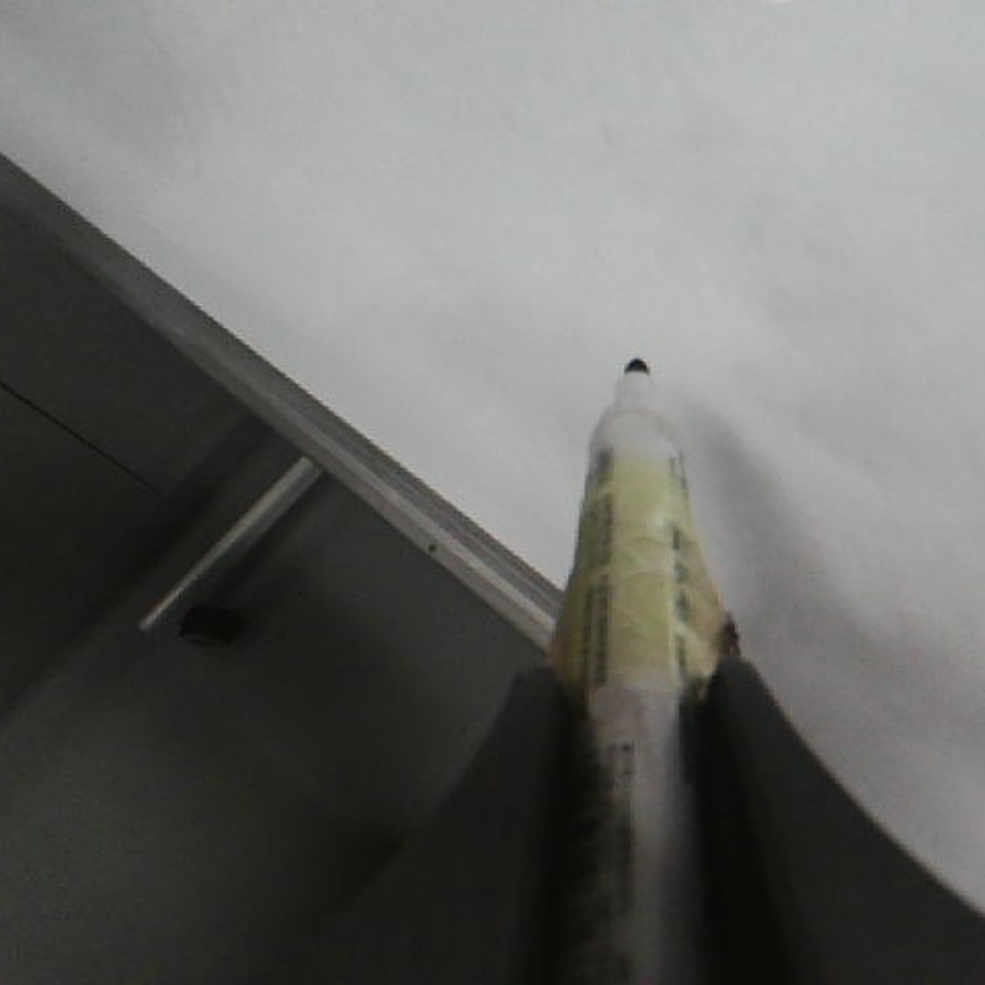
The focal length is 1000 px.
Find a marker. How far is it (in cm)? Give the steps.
Location: (641, 635)
Edges: (554, 666), (706, 679)
Apparent span = √((706 - 554)² + (679 - 666)²) = 153 px
Physical span ≈ 1.8 cm
Depth = focal length × physical span / apparent span = 1000 × 1.8 / 153 = 11.8 cm
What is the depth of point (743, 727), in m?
0.097
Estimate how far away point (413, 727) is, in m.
1.143
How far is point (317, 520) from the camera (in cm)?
126.5
